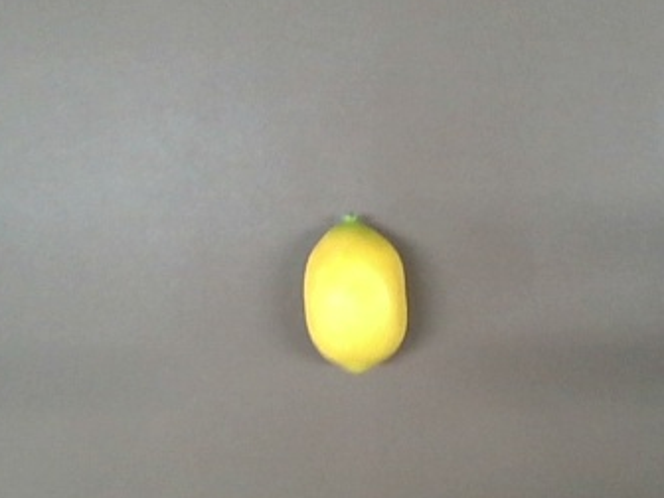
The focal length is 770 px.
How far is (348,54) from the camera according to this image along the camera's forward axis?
48.3cm

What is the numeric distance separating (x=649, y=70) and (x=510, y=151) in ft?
0.32

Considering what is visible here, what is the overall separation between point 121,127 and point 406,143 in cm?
18.3

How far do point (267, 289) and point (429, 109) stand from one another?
154 mm

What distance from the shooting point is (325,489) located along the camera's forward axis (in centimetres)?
50.4

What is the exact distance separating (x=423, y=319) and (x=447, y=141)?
0.11m

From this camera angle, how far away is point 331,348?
1.483 feet

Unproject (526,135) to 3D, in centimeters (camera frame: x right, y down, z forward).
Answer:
(12.1, -7.1, 47.6)

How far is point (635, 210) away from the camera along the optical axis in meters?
0.47

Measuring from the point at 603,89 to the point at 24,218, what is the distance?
1.248 feet

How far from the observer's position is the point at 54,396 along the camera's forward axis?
518 millimetres

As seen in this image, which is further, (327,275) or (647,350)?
(647,350)

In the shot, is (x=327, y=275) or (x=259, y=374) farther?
(x=259, y=374)

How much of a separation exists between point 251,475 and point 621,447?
0.795 feet

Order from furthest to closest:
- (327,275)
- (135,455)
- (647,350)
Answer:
(135,455), (647,350), (327,275)

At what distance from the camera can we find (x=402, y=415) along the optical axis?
19.51 inches

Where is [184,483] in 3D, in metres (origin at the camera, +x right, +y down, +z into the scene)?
(-0.099, 0.157, 0.513)

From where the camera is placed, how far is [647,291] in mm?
475

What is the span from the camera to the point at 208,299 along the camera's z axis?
503 millimetres

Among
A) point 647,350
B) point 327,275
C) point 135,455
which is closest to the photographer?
point 327,275

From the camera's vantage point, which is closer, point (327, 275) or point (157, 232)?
point (327, 275)

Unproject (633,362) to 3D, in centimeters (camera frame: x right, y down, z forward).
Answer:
(19.2, 7.2, 47.8)

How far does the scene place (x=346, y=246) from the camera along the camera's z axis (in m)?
0.45
